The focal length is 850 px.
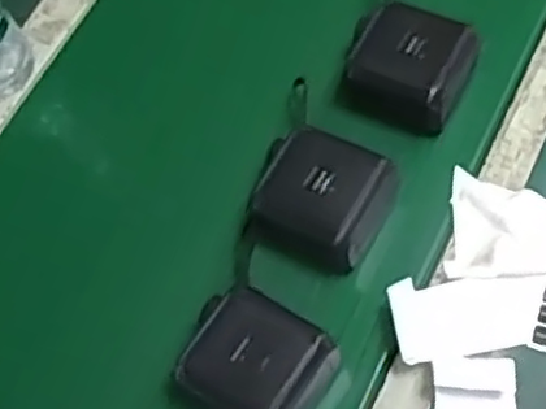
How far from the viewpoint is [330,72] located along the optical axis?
0.918 m

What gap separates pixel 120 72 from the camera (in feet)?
2.979

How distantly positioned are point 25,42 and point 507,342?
19.61 inches

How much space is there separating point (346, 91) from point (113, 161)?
12.23 inches

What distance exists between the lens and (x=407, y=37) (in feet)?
2.220

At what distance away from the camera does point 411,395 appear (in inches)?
23.88

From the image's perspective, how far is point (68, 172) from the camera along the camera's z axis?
35.79 inches

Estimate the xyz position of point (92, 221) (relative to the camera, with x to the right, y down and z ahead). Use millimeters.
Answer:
(-183, 18, 908)

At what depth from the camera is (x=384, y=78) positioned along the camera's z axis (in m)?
0.683

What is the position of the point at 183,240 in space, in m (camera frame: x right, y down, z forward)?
(-0.091, 0.039, 0.909)

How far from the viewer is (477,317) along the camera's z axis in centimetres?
61.2

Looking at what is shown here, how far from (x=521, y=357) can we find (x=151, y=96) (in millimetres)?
494

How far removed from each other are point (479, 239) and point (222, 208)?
1.161 feet

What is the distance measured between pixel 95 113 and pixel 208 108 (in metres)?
0.115

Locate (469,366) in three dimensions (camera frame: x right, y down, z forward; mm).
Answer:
(141, 116, 592)

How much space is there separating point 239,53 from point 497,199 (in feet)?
1.215

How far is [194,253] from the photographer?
90.8 cm

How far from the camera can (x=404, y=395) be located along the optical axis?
60.7cm
